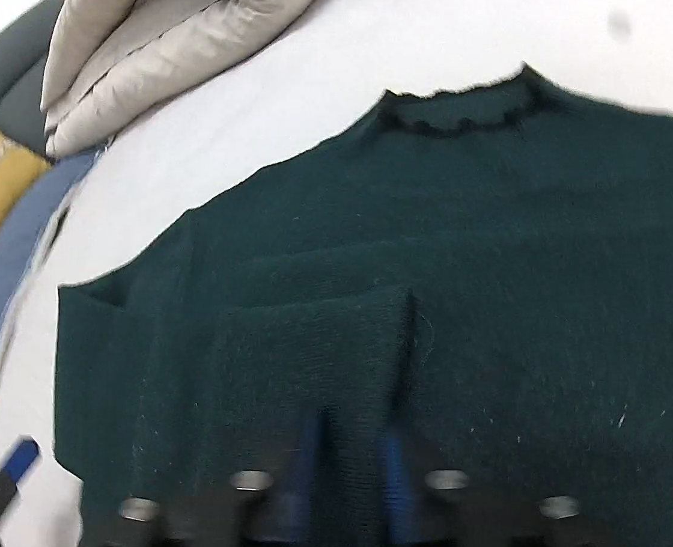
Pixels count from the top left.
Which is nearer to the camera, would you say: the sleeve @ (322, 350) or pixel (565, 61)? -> The sleeve @ (322, 350).
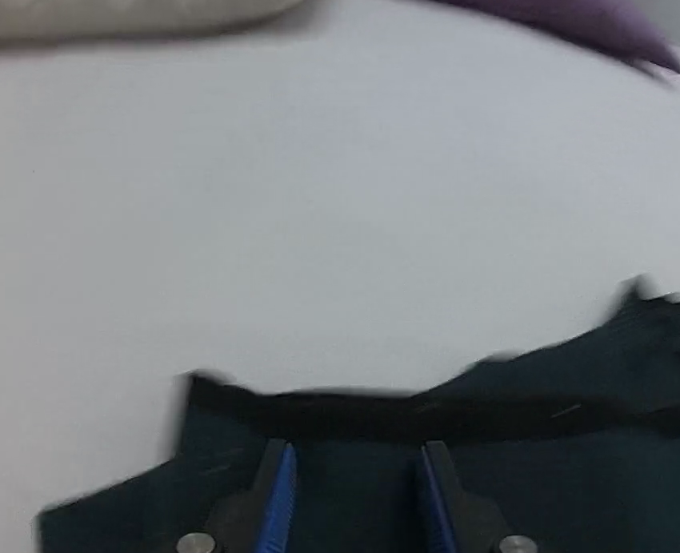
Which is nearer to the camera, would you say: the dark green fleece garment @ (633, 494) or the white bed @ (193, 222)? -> The dark green fleece garment.
